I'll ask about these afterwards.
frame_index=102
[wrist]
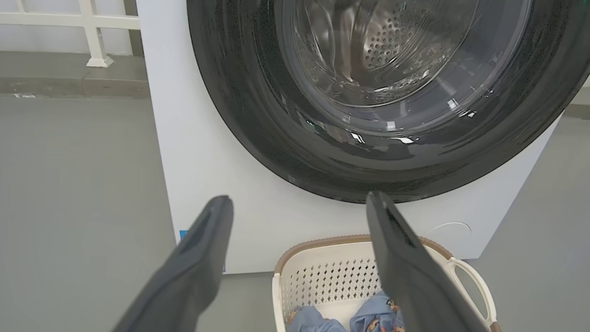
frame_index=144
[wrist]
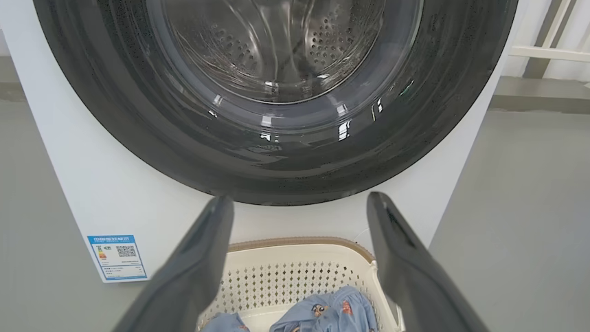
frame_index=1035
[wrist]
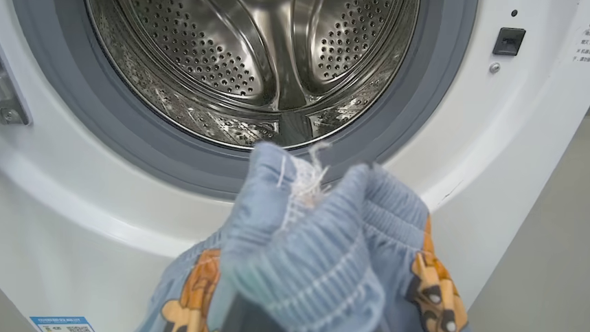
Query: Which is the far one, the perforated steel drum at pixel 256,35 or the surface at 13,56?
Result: The perforated steel drum at pixel 256,35.
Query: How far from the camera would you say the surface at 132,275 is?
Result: 355 millimeters.
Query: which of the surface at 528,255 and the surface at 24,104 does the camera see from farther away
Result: The surface at 528,255.
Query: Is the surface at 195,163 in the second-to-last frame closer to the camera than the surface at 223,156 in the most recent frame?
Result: No.
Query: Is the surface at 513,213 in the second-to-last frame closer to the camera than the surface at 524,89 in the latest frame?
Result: No.
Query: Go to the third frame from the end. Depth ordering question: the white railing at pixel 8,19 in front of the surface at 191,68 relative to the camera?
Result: No.
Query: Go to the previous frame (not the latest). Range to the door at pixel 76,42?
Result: 316 millimeters.
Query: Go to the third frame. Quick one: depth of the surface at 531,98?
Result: 265 millimeters.
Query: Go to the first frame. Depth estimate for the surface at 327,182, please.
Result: 446 millimeters.
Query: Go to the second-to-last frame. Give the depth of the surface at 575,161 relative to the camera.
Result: 989 millimeters.
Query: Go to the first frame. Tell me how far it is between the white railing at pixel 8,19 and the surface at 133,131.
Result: 621 millimeters.
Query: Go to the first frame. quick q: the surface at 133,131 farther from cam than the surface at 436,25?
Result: Yes.
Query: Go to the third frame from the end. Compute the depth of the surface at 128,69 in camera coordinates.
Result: 1109 millimeters.
